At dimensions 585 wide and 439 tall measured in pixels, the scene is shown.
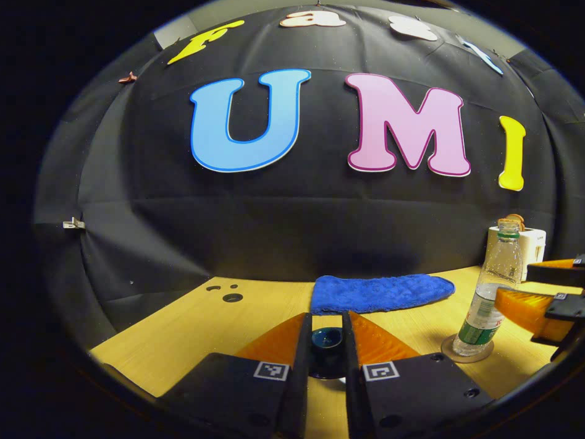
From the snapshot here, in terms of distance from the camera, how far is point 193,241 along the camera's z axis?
0.537m

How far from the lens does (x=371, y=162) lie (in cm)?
39.9

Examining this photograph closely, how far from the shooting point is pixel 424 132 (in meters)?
0.357

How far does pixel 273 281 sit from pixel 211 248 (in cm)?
21.4

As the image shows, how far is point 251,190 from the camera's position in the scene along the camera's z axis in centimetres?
45.7

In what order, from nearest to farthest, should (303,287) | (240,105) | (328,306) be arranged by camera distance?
(328,306) → (240,105) → (303,287)

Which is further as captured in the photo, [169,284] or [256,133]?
[169,284]

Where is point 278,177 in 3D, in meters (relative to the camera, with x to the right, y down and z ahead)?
(-0.033, -0.108, 0.440)

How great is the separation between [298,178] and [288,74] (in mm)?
321

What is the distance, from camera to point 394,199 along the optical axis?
0.415 metres

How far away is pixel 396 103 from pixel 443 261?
1.711 feet

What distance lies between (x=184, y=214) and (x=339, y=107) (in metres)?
0.514

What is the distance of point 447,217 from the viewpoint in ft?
1.320

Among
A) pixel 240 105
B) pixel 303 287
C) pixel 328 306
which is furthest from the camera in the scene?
pixel 303 287

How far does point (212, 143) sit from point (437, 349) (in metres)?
0.649

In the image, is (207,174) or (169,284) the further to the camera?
(169,284)

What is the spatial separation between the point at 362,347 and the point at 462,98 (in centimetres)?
69.4

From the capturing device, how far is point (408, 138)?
0.370 m

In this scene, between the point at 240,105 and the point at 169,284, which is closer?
the point at 240,105

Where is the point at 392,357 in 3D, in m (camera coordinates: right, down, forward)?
(0.047, 0.081, 0.066)

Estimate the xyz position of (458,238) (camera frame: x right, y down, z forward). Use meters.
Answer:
(0.472, 0.062, 0.414)

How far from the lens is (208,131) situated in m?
0.409

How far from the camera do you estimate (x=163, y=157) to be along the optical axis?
0.449 meters
